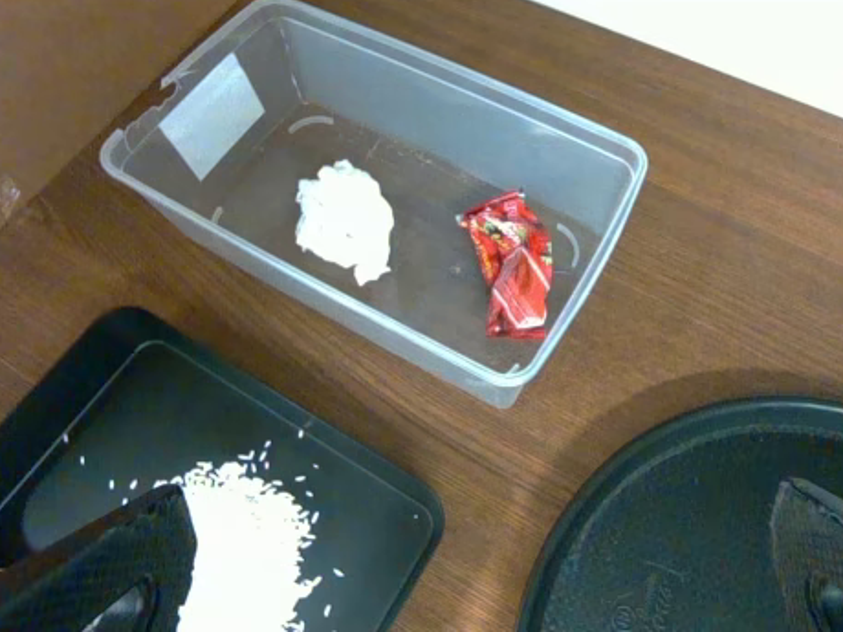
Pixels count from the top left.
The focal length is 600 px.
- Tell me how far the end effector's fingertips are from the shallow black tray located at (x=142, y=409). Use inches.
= 15.2
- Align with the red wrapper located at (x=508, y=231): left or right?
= right
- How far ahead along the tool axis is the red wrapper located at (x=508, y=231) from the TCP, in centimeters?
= 33.6
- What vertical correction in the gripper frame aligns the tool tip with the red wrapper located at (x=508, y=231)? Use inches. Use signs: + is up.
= -2.7
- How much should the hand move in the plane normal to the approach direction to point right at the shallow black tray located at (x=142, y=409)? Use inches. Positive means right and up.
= -9.2, -6.6
